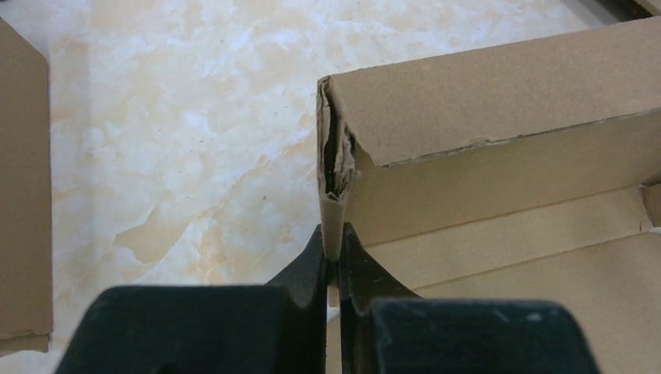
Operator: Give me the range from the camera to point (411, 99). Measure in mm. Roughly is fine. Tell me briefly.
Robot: It's 85 mm away.
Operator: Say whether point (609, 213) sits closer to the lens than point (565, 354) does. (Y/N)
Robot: N
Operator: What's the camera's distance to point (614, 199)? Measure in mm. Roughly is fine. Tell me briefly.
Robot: Around 209 mm.
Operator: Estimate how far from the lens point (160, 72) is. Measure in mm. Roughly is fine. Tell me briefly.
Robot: Somewhere near 232 mm.
